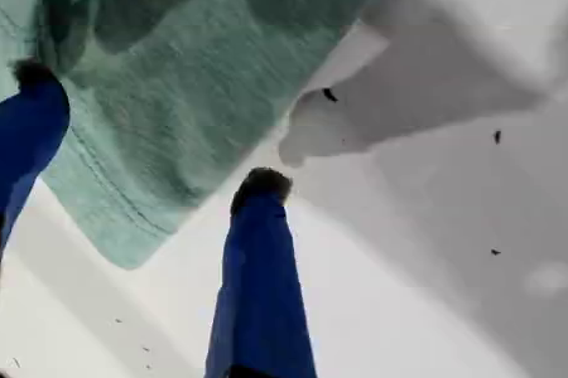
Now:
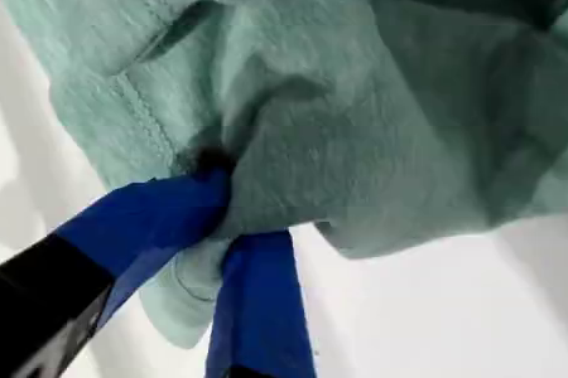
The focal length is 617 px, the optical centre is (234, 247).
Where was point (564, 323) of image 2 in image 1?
[356, 244]
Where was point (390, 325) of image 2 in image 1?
[202, 300]
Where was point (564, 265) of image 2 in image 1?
[324, 177]
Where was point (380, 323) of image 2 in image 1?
[192, 301]
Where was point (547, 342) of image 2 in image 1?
[349, 271]
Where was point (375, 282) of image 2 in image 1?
[165, 259]
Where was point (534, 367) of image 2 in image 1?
[351, 302]
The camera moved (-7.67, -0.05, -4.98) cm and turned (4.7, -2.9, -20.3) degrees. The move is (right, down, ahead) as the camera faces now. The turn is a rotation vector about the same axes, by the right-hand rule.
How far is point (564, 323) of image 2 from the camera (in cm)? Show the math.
In image 1: (356, 244)
Lens distortion: small
Corrected for the turn = (356, 244) rotated by (-4.7, 2.9, 20.3) degrees = (373, 343)
Disparity in x = 373 − 564 = -191 px
Pixels from centre = 373 − 234 = 139 px
Depth = (focal length × move right − pixels from centre × move ahead) ÷ disparity = (617 × (-7.67) − 139 × (-4.98)) ÷ (-191) = (-4732.39 − (-692.22)) ÷ (-191) = -4040.17 ÷ (-191) = 21.2 cm
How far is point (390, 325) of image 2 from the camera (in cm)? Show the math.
In image 1: (202, 300)
Lens distortion: small
Corrected for the turn = (202, 300) rotated by (-4.7, 2.9, 20.3) degrees = (207, 341)
Disparity in x = 207 − 390 = -183 px
Pixels from centre = 207 − 234 = -27 px
Depth = (focal length × move right − pixels from centre × move ahead) ÷ disparity = (617 × (-7.67) − (-27) × (-4.98)) ÷ (-183) = (-4732.39 − 134.46) ÷ (-183) = -4866.85 ÷ (-183) = 26.6 cm
